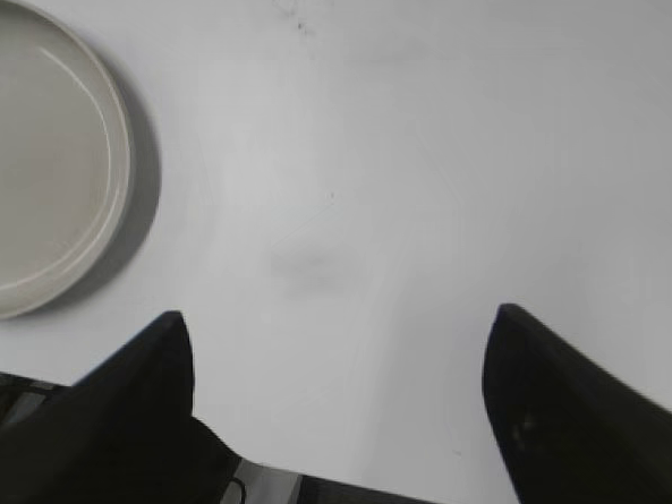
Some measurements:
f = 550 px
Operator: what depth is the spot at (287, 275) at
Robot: Around 36.1cm.
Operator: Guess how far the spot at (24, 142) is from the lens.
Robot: Around 36.5cm.
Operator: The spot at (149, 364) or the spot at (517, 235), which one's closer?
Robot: The spot at (149, 364).
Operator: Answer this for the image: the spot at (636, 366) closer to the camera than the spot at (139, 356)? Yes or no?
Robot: No.
